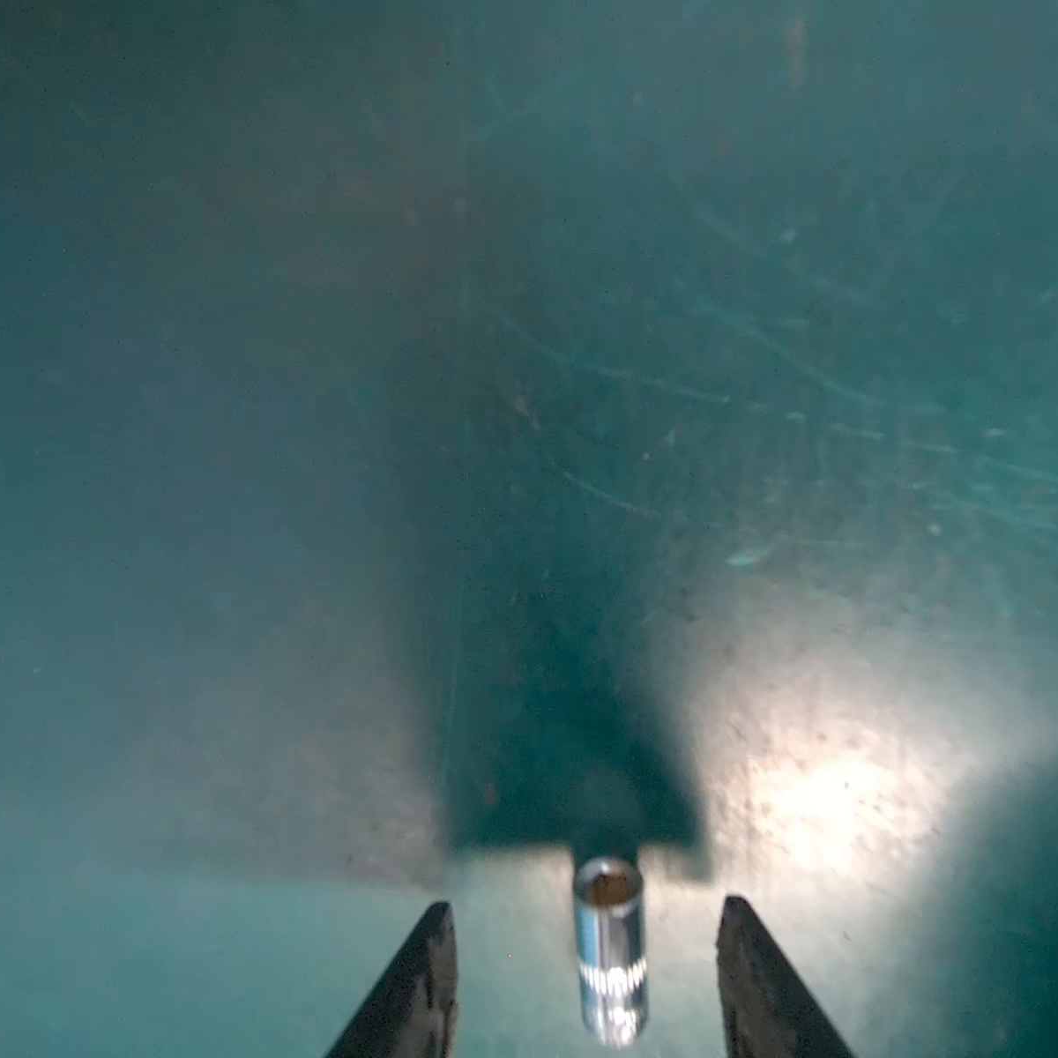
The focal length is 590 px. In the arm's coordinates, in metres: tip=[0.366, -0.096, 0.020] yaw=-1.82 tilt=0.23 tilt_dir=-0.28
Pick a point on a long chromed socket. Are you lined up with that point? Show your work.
Long chromed socket: pixel (609, 953)
Where the gripper would land: (591, 879)
Gap right in the image ≈ 0.003 m
Gap up in the image ≈ -0.011 m
Image right, in the arm's axes = (cos(yaw), sin(yaw)) = (cos(-1.82), sin(-1.82)) = (-0.247, -0.969)
Image up, in the arm's axes = (-sin(yaw), cos(yaw)) = (0.969, -0.247)
Move = gap right * image right + gap up * image up = 0.003 * (-0.247, -0.969) + (-0.011) * (0.969, -0.247) = (-0.011, 0.000) m
Goal = tip + move = (0.366, -0.096) + (-0.011, 0.000) = (0.355, -0.096) m
Distance to move = sqrt((-0.011)^2 + 0.000^2) = 0.011 m
Lined up (within 0.02 m)? 0.011 < 0.02, so yes
